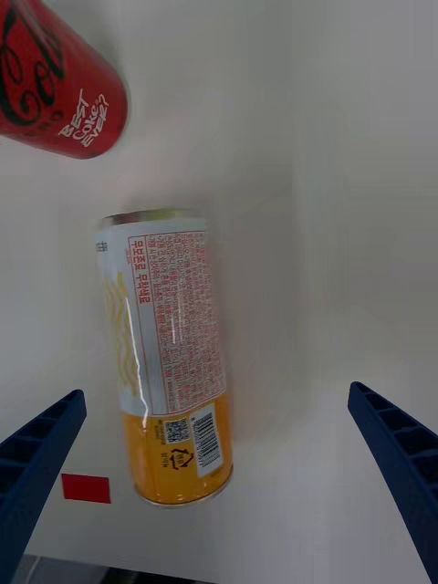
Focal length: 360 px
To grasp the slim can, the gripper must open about 50mm.
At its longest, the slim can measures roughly 130mm.
